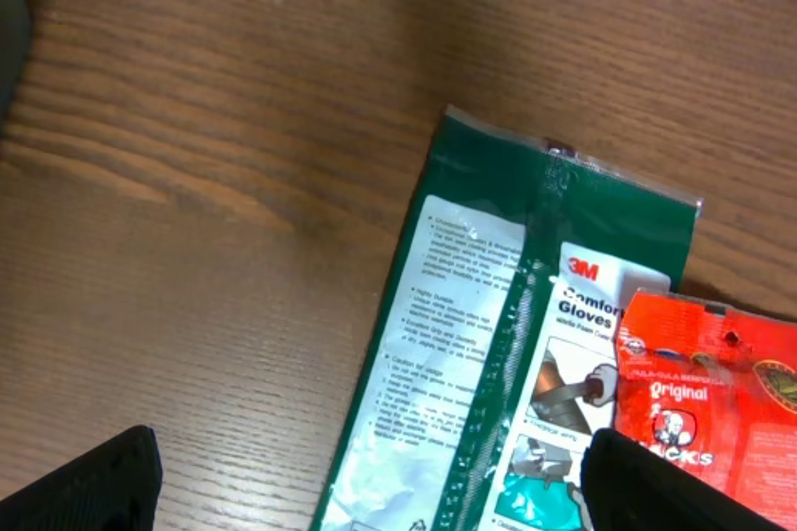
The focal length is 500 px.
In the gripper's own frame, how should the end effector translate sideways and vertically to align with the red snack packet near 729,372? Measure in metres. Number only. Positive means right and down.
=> (0.168, 0.067)
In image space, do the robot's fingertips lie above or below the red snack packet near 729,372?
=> Below.
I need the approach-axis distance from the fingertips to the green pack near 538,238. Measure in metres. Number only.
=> 0.157
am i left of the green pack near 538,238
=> Yes.
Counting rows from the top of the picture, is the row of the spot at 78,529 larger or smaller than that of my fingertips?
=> Larger.
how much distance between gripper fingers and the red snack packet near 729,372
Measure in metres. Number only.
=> 0.214
